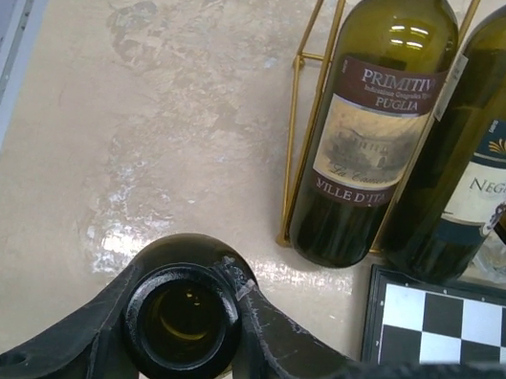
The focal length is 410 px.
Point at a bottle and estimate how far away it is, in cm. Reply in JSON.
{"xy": [398, 37], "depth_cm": 24.1}
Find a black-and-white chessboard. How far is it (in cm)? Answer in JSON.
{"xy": [454, 324], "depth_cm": 36.3}
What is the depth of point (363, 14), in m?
0.251
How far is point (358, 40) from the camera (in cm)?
25.3
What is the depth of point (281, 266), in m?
0.388
